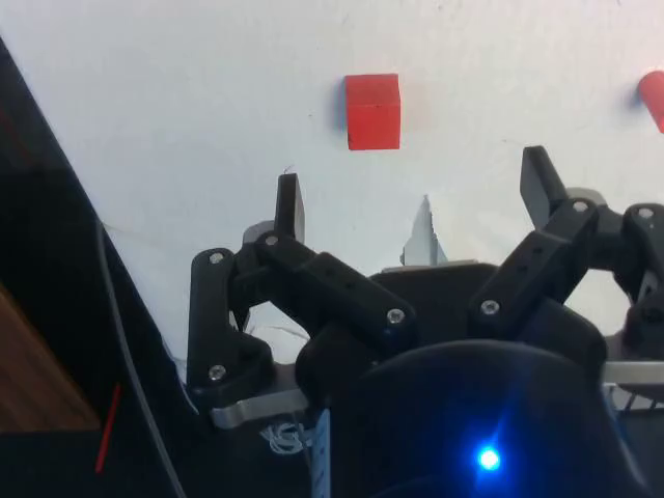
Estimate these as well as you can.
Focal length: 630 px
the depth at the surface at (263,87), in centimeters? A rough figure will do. It's about 60 centimeters away.
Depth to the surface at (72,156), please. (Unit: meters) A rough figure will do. It's about 0.66 meters away.
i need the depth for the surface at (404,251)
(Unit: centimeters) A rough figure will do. 76 centimeters or so.
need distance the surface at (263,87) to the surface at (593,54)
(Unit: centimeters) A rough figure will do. My estimate is 30 centimeters.
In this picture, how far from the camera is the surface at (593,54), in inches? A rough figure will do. It's roughly 23 inches from the lens.
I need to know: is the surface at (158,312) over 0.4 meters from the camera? yes
